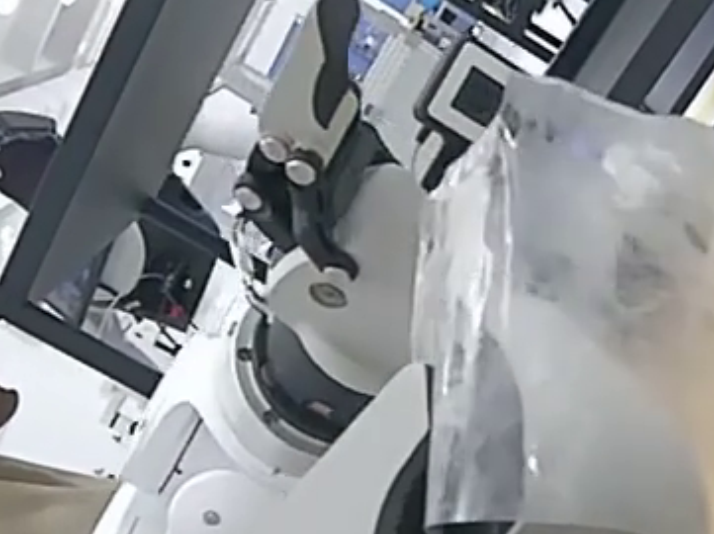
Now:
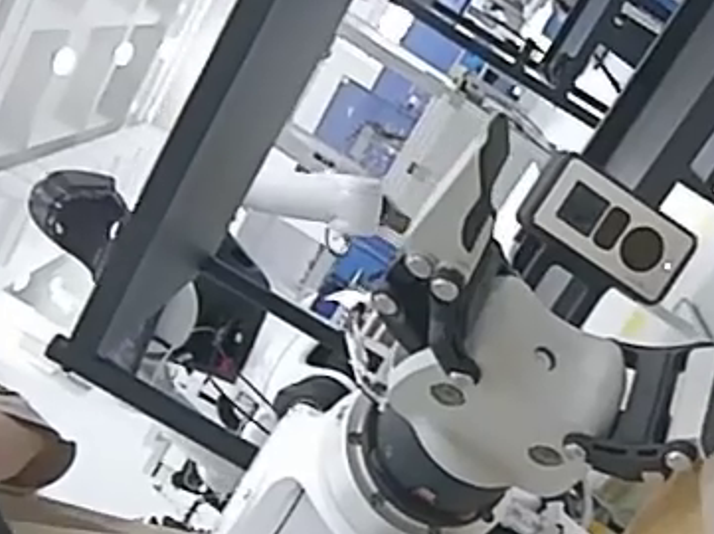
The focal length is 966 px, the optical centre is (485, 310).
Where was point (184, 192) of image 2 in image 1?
[115, 128]
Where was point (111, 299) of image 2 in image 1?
[41, 241]
